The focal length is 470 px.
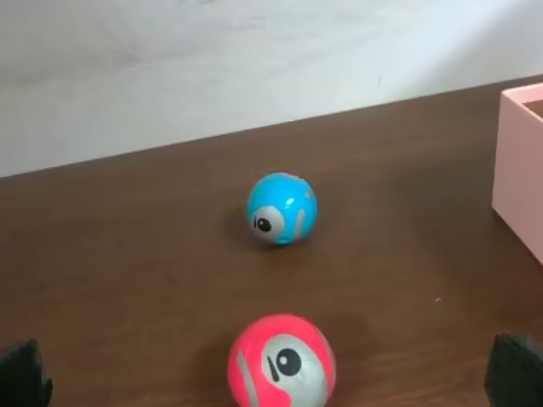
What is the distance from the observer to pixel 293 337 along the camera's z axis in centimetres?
23.7

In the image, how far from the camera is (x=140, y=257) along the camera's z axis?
16.56 inches

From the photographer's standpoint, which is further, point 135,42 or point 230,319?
point 135,42

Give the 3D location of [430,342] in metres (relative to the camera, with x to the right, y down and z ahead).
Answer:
(0.099, 0.086, 0.288)

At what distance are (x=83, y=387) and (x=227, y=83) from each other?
0.40 metres

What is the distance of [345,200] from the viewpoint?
1.437ft

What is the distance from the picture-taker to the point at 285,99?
1.994 ft

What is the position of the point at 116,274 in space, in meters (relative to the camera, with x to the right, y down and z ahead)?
(-0.136, 0.062, 0.407)

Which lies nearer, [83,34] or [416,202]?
[416,202]

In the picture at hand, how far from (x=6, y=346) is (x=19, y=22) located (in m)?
0.39

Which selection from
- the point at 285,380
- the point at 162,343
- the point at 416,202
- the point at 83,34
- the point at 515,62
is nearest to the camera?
the point at 285,380

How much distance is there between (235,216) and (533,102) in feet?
0.88

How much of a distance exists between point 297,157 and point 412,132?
0.13m

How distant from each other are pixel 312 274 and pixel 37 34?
449 millimetres

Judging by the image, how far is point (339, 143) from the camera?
0.54 meters

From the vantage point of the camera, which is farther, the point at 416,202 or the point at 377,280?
the point at 416,202

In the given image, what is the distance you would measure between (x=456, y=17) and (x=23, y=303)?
565mm

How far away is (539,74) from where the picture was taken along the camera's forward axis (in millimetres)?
602

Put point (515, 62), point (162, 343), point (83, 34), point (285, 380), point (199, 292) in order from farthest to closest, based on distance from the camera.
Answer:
point (515, 62) → point (83, 34) → point (199, 292) → point (162, 343) → point (285, 380)

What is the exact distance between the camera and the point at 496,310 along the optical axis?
0.30 meters

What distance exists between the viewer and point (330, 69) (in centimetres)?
59.0

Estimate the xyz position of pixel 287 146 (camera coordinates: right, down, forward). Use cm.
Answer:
(2.0, -6.9, 55.9)

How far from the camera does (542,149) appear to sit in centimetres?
29.5
